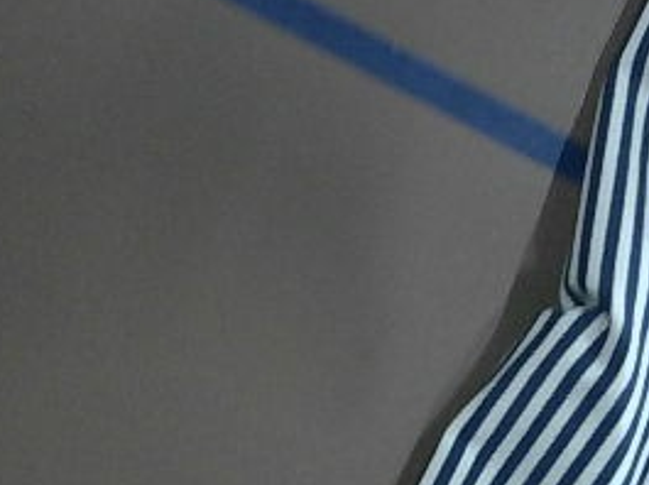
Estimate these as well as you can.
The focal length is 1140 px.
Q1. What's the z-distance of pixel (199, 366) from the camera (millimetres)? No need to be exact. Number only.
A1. 252

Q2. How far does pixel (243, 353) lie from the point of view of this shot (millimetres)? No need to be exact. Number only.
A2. 254

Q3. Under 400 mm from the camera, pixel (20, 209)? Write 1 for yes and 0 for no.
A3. 1

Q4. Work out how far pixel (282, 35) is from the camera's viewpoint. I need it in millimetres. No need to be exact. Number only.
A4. 267

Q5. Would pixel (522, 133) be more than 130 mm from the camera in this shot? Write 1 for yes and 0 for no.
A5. 1

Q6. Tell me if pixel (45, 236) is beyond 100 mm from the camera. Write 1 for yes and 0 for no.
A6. 1

